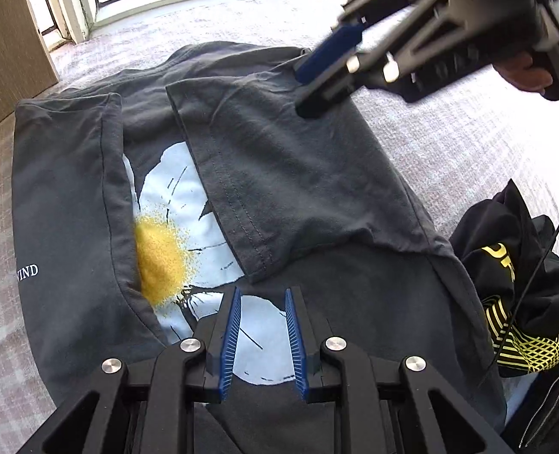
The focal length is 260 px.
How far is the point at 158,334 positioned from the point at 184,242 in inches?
2.53

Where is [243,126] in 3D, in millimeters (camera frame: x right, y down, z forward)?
(-27, -77, 190)

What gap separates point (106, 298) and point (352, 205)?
6.99 inches

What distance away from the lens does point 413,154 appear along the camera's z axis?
249 millimetres

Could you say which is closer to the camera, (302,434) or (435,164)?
(302,434)

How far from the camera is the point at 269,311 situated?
6.54 inches

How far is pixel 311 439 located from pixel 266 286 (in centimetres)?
11.7

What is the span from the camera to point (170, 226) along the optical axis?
0.559 ft

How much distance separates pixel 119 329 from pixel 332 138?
0.204 m

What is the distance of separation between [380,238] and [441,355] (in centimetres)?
11.3

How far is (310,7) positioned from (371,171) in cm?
33.4

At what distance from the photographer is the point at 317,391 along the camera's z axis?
67mm

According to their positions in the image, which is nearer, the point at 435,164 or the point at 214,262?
the point at 214,262

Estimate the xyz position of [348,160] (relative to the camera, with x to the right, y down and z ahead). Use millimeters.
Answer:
(54, -51, 195)

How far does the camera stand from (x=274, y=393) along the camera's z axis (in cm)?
14.8

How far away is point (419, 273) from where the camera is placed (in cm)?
17.9

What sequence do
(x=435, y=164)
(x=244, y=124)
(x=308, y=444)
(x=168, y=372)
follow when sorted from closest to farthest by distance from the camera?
(x=168, y=372) → (x=308, y=444) → (x=244, y=124) → (x=435, y=164)

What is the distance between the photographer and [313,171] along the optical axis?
0.625ft

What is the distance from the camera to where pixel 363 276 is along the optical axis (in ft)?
0.599

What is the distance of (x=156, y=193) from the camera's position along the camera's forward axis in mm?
176

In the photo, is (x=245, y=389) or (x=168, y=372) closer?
(x=168, y=372)

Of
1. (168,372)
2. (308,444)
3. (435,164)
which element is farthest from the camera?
(435,164)

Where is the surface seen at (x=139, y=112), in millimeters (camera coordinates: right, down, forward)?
(-118, -97, 186)
